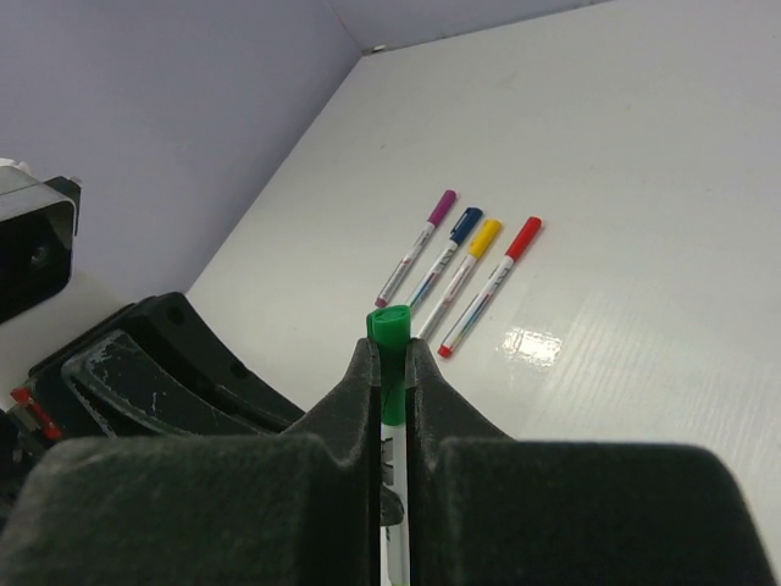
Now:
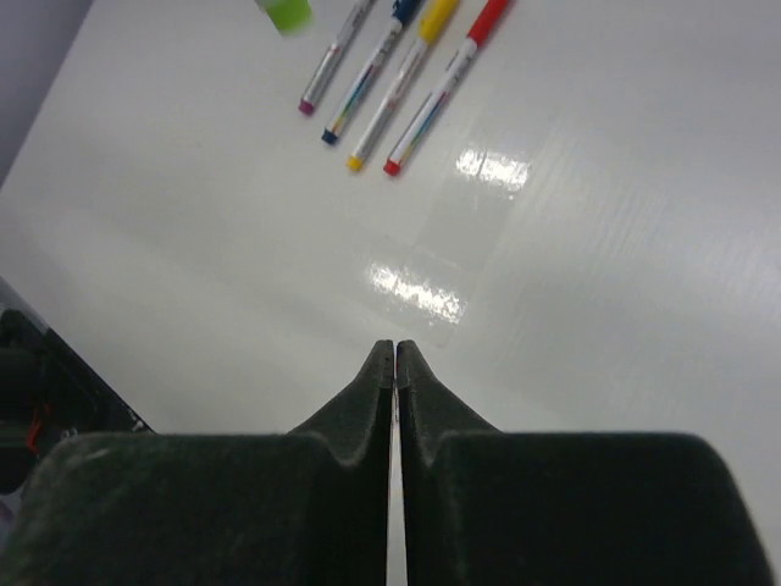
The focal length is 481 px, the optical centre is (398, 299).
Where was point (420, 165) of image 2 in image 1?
[468, 349]
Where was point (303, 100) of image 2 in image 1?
[379, 298]
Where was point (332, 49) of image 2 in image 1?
[404, 261]
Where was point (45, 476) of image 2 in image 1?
on the gripper
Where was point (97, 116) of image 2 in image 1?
[221, 307]
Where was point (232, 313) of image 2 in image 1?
hidden
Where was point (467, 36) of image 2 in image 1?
[506, 254]
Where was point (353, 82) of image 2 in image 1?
[418, 285]
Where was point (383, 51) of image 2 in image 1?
[442, 263]
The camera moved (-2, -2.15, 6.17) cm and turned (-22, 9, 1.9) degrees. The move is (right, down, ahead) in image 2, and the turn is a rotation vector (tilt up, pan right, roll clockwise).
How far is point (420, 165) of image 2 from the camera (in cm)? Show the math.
In image 1: (468, 349)
Lens distortion: small
Without the rotation = (468, 349) rotated by (22, -9, -1.9) degrees = (391, 159)
Shift in x = 391 - 420 = -29 px
Pixels from centre = 391 - 398 = -7 px
Depth = (focal length · move right - pixels from centre · move ahead) / shift = (481 · (-2) - (-7) · 6.17) / (-29) = (-962 - (-43.19)) / (-29) = -918.81 / (-29) = 31.7 cm
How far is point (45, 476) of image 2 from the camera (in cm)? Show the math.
In image 1: it moves with the camera, so can't triangulate
Estimated depth ≈ 3.5 cm
